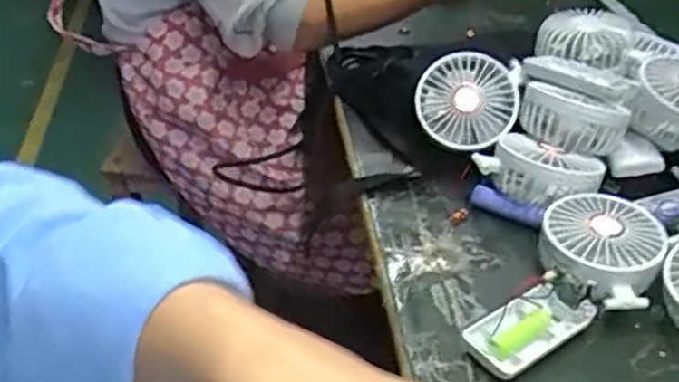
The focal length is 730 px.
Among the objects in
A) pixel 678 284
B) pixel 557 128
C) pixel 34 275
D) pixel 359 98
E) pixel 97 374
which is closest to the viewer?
pixel 97 374

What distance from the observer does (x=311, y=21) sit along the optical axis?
78.1 cm

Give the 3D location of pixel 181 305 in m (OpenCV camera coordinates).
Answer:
(-0.051, 0.037, 0.235)

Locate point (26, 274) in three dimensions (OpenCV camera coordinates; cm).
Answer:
(-11.7, 3.1, 27.5)

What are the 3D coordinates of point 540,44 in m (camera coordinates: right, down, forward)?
(0.185, -0.134, 0.666)

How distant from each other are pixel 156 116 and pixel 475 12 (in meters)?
0.432

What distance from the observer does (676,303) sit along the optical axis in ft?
1.528

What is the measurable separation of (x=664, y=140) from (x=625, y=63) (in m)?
0.090

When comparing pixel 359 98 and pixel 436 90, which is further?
pixel 359 98

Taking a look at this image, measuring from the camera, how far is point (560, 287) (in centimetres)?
49.6

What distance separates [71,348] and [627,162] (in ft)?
1.571

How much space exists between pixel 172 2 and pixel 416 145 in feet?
1.211

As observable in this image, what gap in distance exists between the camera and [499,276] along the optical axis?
1.768 feet

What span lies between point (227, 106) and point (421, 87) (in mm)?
321

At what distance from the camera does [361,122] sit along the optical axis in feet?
2.351

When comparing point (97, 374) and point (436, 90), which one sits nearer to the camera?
point (97, 374)

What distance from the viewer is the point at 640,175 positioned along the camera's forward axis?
598mm

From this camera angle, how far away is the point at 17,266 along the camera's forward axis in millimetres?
277

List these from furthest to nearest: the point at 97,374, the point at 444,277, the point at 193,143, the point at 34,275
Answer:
the point at 193,143, the point at 444,277, the point at 34,275, the point at 97,374

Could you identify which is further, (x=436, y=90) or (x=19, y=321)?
(x=436, y=90)

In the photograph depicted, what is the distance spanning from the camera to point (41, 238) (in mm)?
291

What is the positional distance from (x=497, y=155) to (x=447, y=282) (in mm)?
118

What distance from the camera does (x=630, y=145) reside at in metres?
0.606
